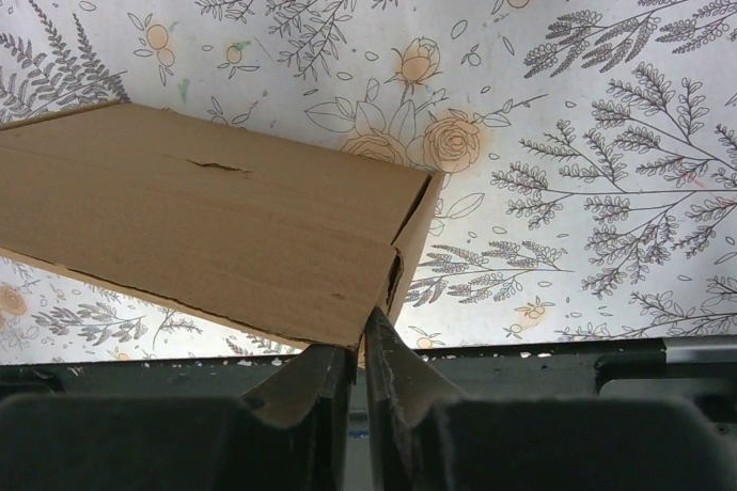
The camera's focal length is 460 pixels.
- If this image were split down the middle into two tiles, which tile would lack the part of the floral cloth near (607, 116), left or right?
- Left.
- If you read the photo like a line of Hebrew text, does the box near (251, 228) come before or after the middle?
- After.
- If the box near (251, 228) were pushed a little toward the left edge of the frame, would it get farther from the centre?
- Yes.
